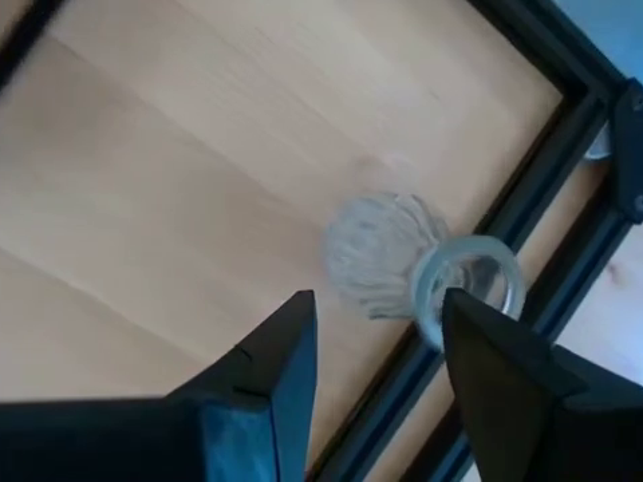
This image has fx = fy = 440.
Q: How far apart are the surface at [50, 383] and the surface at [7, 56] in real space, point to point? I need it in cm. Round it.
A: 15
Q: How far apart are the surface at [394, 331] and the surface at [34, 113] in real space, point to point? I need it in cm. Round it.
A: 21
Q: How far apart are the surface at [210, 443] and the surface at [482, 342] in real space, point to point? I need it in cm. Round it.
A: 6
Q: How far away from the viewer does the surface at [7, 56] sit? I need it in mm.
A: 196
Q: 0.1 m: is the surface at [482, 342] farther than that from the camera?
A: No.
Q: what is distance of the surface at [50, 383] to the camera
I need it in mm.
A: 215
